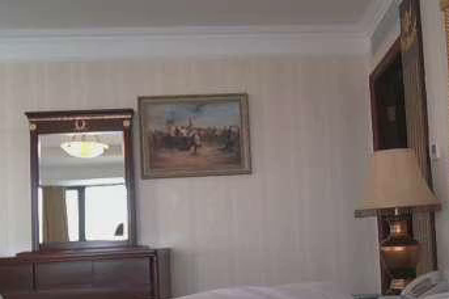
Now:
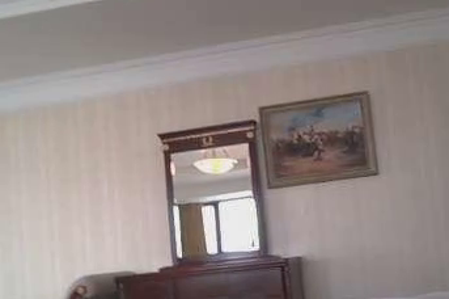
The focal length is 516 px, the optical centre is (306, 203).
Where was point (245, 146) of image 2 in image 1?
[119, 133]
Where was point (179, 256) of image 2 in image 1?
[41, 241]
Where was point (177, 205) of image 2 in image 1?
[41, 187]
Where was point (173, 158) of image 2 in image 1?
[40, 138]
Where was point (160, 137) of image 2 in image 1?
[27, 115]
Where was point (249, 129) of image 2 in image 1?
[126, 117]
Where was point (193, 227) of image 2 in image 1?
[54, 211]
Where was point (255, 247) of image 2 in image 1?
[122, 236]
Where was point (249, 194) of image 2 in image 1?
[119, 182]
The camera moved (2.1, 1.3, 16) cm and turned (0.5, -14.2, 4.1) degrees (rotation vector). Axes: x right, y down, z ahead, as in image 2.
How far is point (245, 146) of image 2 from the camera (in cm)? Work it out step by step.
Same point in image 1: (119, 133)
Lens distortion: small
Corrected for the turn = (119, 133) rotated by (-0.5, 14.2, -4.1) degrees = (250, 150)
Disparity in x = 250 - 245 = 5 px, too small to triangulate
Estimated depth ≈ 359.0 cm
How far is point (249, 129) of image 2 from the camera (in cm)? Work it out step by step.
Same point in image 1: (126, 117)
Lens distortion: small
Corrected for the turn = (126, 117) rotated by (-0.5, 14.2, -4.1) degrees = (256, 134)
Disparity in x = 256 - 249 = 7 px, too small to triangulate
Estimated depth ≈ 356.8 cm
